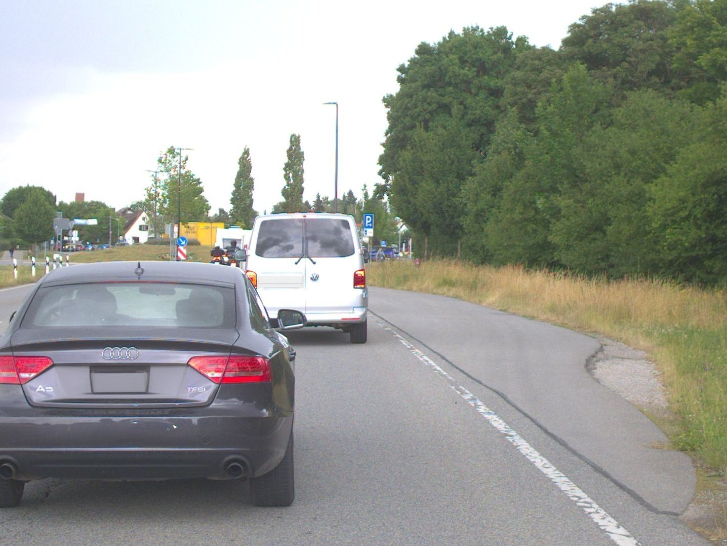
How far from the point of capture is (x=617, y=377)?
20872 millimetres

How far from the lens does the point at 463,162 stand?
7981 cm

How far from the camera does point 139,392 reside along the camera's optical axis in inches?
349

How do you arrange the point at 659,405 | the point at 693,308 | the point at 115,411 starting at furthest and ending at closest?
the point at 693,308, the point at 659,405, the point at 115,411

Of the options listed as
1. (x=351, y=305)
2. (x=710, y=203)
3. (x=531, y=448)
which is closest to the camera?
(x=531, y=448)

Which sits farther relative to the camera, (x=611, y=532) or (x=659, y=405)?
(x=659, y=405)

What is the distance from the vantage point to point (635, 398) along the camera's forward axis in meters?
17.1

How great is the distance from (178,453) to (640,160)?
42825mm

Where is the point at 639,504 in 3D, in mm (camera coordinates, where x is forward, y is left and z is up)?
(10220, -1620, -1351)

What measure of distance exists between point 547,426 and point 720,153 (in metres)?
31.7

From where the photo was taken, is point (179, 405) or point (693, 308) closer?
point (179, 405)

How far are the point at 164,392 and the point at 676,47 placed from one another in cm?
7169

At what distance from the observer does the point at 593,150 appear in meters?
58.0

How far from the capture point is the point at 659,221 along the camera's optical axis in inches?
1904

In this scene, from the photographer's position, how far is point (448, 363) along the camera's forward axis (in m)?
21.5

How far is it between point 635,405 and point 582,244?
40.9m

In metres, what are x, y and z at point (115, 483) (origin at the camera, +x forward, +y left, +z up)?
(8.84, 1.26, -1.07)

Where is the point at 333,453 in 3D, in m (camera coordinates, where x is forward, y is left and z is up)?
(12.48, 0.22, -1.29)

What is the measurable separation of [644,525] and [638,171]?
4442cm

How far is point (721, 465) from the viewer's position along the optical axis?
1195 centimetres

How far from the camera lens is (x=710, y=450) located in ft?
41.7

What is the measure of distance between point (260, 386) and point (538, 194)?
5156cm

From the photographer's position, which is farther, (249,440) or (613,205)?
(613,205)
